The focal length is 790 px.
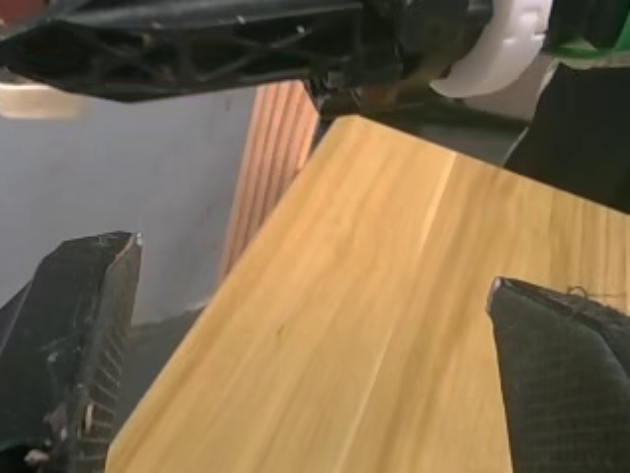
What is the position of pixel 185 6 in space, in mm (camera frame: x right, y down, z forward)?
(-23, -41, 138)

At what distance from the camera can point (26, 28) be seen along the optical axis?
5.33 inches

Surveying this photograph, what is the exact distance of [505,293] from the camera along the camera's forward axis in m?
0.103

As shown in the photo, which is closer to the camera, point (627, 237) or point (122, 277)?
point (122, 277)

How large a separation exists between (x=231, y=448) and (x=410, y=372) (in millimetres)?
110

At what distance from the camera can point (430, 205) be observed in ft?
1.924

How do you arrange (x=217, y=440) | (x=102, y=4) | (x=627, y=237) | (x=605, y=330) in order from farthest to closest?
(x=627, y=237)
(x=217, y=440)
(x=102, y=4)
(x=605, y=330)

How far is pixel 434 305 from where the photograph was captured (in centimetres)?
48.5

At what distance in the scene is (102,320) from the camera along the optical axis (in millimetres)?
75

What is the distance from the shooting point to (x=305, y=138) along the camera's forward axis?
22.42 inches

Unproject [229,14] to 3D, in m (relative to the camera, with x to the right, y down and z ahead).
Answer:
(-0.015, -0.039, 0.139)

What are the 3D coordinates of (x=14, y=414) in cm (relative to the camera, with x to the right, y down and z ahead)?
(-2.4, 1.4, 6.2)

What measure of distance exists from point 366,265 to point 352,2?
37.5 centimetres

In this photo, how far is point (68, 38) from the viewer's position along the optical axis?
5.35 inches

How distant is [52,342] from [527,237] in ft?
1.706

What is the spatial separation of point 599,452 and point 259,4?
3.83 inches

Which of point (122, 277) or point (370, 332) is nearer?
point (122, 277)

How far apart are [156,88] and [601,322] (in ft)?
0.308

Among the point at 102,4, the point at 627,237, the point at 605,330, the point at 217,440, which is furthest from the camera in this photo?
the point at 627,237

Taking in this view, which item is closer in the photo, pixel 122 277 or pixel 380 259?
pixel 122 277

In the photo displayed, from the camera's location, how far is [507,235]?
561 mm

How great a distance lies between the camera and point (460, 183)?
615mm
